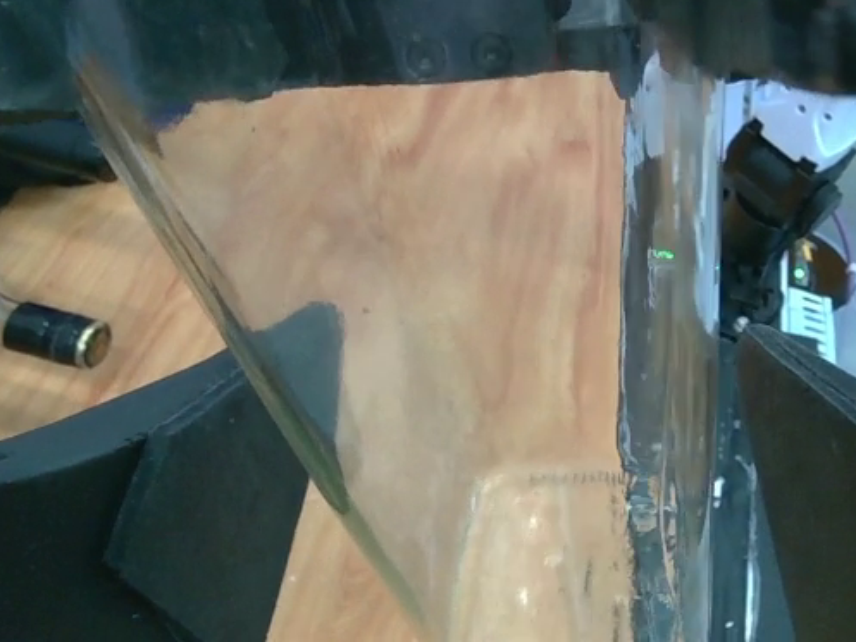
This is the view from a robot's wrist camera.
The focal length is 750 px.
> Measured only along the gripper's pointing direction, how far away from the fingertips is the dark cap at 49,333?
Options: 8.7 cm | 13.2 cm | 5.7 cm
13.2 cm
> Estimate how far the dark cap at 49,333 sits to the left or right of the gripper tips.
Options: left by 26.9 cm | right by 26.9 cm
left by 26.9 cm
